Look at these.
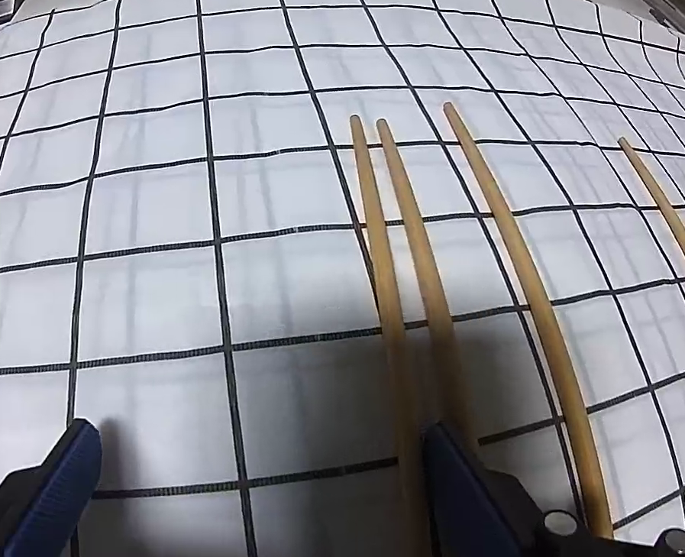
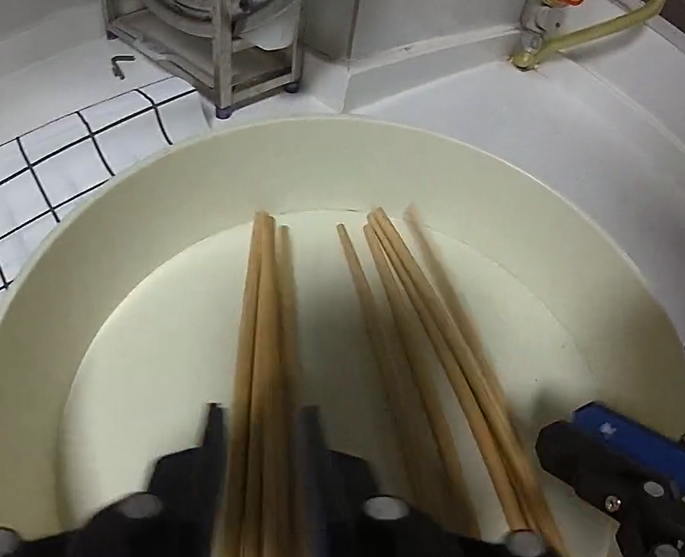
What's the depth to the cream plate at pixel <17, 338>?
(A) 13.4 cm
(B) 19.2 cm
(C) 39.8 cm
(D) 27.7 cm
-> A
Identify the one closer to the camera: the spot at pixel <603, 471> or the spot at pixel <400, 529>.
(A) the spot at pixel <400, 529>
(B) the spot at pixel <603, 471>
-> A
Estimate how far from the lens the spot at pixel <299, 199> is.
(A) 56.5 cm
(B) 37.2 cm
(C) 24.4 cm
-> C
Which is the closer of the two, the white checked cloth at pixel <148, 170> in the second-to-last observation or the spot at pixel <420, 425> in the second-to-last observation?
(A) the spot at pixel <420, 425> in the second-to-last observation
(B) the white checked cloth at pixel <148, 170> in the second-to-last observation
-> A
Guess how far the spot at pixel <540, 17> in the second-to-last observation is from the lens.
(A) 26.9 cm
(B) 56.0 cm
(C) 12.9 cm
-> A
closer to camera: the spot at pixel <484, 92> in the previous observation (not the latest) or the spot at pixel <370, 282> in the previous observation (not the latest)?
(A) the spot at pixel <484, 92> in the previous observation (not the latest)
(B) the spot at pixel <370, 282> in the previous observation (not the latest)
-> B
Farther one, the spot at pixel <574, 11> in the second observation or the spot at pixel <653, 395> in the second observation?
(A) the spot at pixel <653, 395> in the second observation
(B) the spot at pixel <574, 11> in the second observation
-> B
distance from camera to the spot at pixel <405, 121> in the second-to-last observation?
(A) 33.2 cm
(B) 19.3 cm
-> B
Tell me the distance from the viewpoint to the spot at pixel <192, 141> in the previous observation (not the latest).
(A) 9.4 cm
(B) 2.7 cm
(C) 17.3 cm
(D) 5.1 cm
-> C
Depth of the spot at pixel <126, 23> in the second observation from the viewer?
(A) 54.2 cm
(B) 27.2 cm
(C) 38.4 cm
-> C
